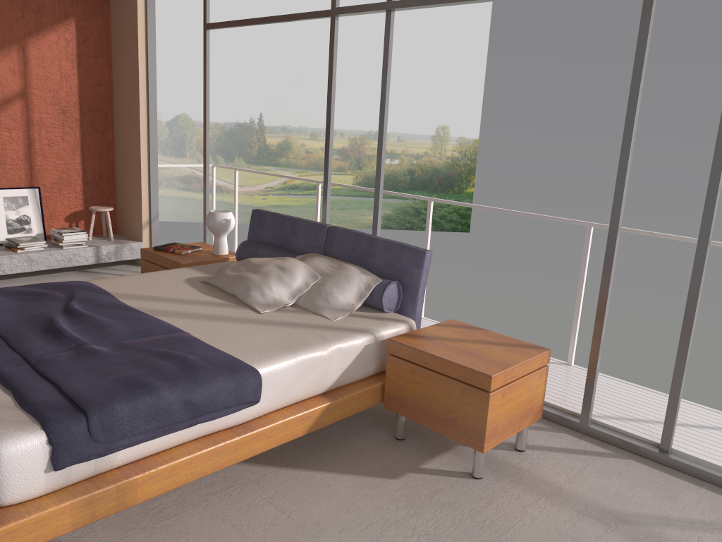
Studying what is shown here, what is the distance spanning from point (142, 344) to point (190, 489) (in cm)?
69

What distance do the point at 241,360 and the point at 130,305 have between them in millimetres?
1054

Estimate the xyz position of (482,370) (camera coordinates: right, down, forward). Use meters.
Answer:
(0.56, 0.46, 2.88)

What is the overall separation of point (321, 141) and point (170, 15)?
264 inches

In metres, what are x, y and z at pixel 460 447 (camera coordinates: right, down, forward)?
(0.53, 0.93, 3.32)

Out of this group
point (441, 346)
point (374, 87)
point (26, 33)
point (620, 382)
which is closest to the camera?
point (441, 346)

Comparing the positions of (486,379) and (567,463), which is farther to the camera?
(567,463)

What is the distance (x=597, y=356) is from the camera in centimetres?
342

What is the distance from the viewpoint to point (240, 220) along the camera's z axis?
2356 cm

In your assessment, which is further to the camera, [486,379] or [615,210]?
[615,210]

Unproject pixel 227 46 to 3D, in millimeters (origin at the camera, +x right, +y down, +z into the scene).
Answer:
(-4717, -7927, 22072)

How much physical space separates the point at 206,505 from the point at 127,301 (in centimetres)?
138

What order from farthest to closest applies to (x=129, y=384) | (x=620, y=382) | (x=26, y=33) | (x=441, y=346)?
(x=26, y=33), (x=620, y=382), (x=441, y=346), (x=129, y=384)

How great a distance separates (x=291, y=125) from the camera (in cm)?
2295

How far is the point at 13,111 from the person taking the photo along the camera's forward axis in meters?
6.04

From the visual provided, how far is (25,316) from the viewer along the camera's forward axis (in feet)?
10.3

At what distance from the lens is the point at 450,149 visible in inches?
938

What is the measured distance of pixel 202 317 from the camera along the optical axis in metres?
3.38

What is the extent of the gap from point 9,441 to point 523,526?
2.03m

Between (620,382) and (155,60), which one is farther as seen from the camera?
(155,60)

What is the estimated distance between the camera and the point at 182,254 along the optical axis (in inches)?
191

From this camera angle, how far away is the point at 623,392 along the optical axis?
3.96 meters

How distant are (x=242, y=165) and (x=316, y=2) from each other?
20.8 ft
